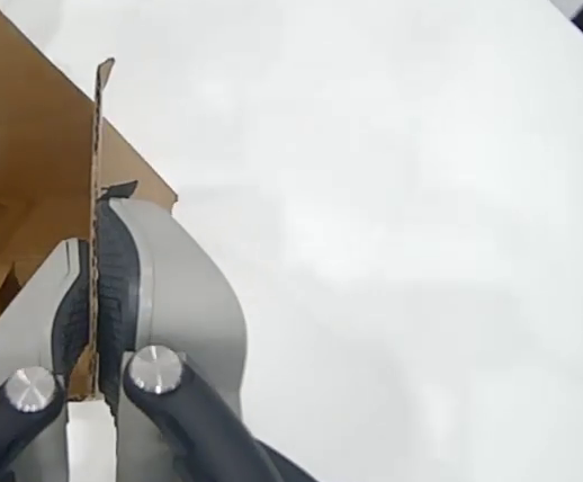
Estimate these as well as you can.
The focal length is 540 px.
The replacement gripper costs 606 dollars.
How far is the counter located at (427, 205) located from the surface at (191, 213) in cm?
10.8 centimetres or so.
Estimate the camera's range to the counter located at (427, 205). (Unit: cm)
Roughly 27.1 centimetres from the viewpoint.
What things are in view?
A cardboard box and gripper fingers
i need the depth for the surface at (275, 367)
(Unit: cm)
Maybe 24.4 centimetres.
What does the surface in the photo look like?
It is a plain, smooth white surface.
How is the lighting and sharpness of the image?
Bright, with slightly soft focus
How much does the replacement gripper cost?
606 dollars
